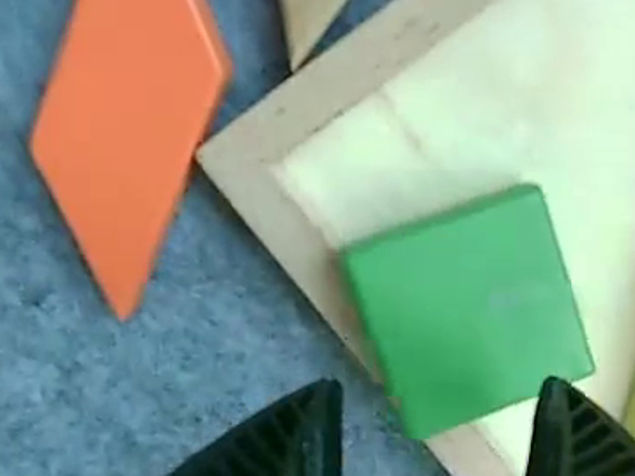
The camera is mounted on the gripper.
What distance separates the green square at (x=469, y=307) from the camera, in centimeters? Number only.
13
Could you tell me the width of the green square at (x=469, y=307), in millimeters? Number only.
34
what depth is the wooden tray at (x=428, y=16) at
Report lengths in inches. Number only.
5
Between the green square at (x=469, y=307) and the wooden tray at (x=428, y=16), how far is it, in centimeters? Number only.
5
